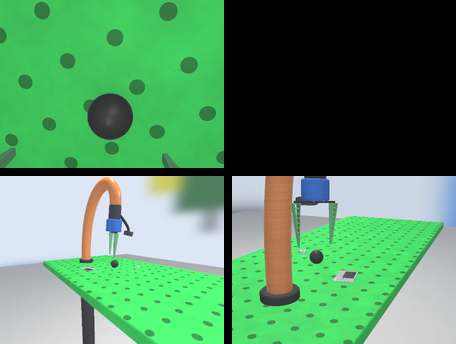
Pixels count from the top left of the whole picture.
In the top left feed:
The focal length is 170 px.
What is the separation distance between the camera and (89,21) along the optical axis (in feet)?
0.531

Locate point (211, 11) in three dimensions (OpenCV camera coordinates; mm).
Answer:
(89, -65, 150)

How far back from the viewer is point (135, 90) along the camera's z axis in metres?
0.172

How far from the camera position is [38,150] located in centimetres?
20.0

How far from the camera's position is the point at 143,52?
0.536 feet

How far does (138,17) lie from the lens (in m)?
0.157

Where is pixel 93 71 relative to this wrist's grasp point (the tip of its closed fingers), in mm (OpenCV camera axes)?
(-2, -64, 49)

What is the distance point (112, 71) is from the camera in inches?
6.71

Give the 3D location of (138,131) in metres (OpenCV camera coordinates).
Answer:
(0.029, 0.051, 0.182)

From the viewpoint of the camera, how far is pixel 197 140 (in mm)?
178

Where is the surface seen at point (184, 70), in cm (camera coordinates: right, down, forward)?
(7.1, -1.3, 16.3)

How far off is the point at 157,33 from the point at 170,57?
26 mm

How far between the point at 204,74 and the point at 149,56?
0.185ft

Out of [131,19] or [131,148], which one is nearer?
[131,19]

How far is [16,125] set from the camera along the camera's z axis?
0.196 m

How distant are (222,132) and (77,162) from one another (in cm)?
16.3

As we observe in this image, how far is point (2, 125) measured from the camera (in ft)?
0.648

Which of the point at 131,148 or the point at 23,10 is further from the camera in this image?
the point at 131,148

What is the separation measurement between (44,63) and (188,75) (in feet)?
0.479

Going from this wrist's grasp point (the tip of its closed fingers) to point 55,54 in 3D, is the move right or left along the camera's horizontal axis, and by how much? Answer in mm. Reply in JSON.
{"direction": "left", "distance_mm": 40}

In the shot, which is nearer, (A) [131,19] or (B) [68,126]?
(A) [131,19]

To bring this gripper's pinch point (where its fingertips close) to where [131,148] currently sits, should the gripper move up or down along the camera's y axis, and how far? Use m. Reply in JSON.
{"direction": "down", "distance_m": 0.020}

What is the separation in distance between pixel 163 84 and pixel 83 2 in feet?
0.364

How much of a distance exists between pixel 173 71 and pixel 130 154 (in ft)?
0.339

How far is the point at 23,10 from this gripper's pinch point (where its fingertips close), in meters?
0.149
